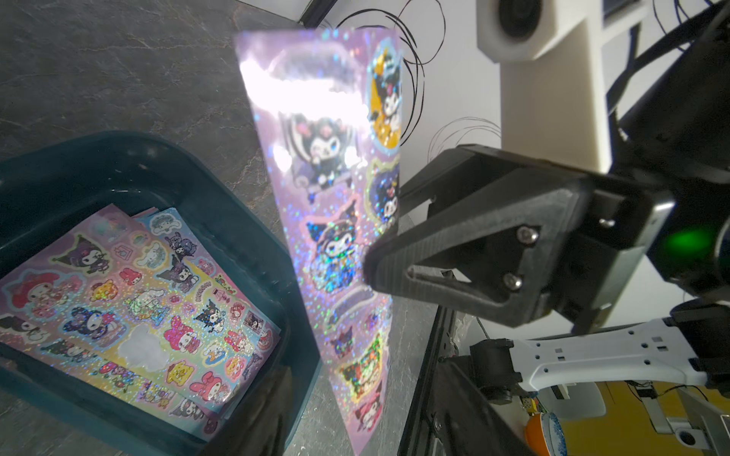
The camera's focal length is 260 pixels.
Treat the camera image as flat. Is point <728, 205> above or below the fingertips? Above.
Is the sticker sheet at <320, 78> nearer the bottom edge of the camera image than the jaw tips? Nope.
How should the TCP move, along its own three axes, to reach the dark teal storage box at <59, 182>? 21.2 cm to the left, 3.6 cm up, 11.1 cm forward.
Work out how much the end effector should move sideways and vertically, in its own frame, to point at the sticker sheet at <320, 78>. 1.0 cm to the left, 9.1 cm up.
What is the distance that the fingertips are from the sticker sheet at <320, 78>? 9.2 cm.
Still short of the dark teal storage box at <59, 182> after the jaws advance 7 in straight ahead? Nope.
